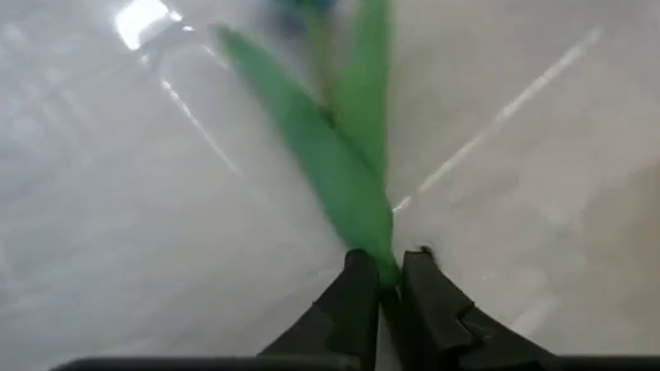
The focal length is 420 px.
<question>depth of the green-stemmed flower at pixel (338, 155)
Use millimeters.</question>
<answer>125 mm.</answer>
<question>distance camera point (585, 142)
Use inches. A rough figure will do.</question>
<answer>5 in.</answer>
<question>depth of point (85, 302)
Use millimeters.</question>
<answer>117 mm.</answer>
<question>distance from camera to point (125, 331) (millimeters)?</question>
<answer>113 mm.</answer>
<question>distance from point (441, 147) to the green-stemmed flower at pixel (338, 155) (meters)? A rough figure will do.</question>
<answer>0.03 m.</answer>
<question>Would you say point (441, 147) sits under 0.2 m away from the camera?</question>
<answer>Yes.</answer>
